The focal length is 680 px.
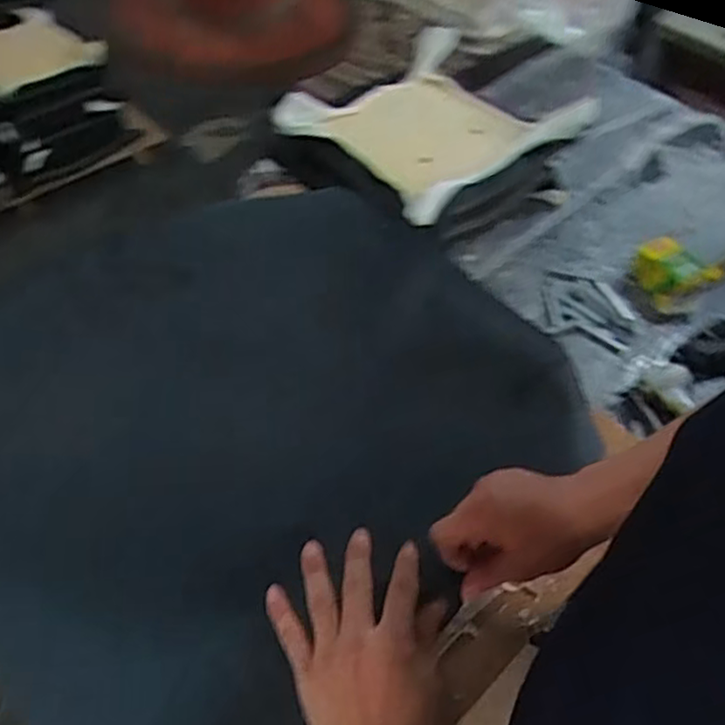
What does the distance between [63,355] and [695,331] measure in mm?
1089

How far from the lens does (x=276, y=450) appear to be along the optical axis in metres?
0.744

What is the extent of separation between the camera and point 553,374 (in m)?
0.731

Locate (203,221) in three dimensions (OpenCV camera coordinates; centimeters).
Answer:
(-19.5, -17.4, 83.6)

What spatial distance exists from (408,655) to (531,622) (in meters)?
0.206

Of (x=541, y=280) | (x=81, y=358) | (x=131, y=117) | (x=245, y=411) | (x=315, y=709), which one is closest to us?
(x=315, y=709)

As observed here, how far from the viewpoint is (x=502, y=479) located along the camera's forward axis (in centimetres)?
56.5

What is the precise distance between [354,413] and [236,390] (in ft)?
0.423

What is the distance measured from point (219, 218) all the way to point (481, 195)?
641 millimetres

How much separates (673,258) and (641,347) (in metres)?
0.229

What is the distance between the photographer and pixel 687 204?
1484 millimetres

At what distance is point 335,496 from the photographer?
0.780 meters

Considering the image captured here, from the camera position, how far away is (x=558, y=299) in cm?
127.6

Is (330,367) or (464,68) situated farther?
(464,68)

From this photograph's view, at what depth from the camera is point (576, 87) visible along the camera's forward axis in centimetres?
183.2

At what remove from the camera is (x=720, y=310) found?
1.293 metres

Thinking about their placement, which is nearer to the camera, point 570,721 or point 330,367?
point 570,721

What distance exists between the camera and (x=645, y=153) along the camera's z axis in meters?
1.545

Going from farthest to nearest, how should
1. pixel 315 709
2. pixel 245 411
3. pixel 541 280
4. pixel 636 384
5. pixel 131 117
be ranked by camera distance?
1. pixel 131 117
2. pixel 541 280
3. pixel 636 384
4. pixel 245 411
5. pixel 315 709

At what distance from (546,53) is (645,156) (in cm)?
43.8

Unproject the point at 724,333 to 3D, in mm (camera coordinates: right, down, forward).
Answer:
(673, -54, 1264)

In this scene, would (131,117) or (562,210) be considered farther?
(131,117)

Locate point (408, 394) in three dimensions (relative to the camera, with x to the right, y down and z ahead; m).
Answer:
(0.049, 0.034, 0.732)
